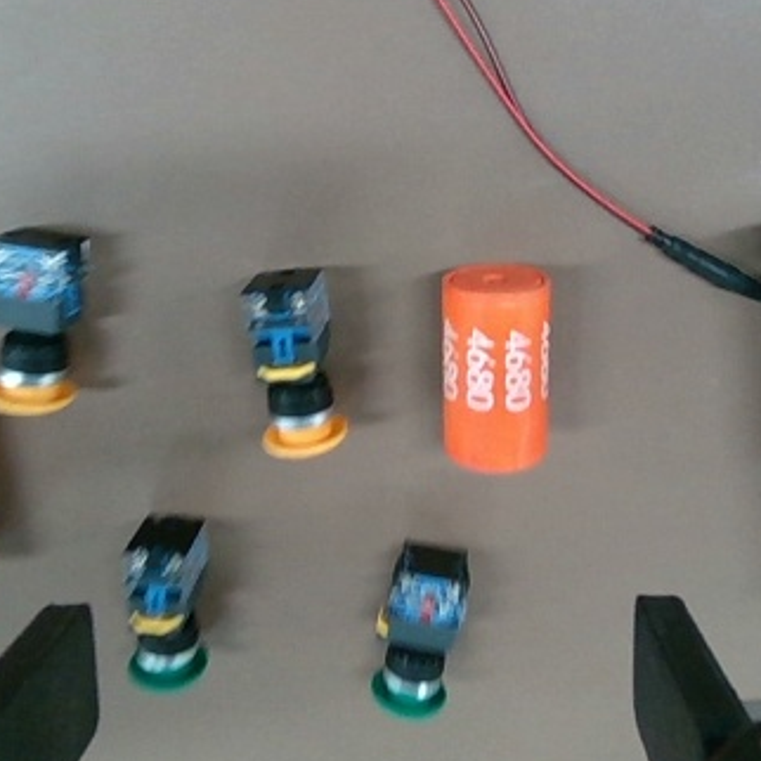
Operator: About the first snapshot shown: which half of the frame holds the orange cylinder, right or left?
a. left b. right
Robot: b.
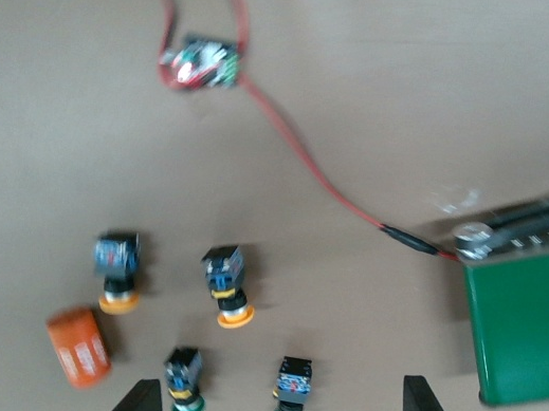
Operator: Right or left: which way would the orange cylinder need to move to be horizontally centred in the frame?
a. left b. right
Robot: b.
